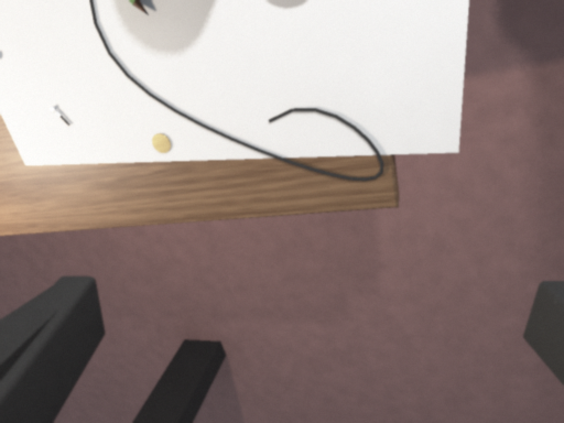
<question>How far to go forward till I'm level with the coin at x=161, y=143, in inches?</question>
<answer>13.0 inches</answer>
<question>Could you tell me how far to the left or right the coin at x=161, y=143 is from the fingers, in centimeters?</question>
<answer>12.5 centimeters to the left</answer>
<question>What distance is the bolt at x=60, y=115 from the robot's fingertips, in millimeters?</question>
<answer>430 millimeters</answer>
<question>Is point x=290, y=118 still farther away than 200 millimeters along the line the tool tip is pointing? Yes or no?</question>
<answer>Yes</answer>
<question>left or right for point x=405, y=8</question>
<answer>Right</answer>
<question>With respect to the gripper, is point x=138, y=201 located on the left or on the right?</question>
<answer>Left</answer>
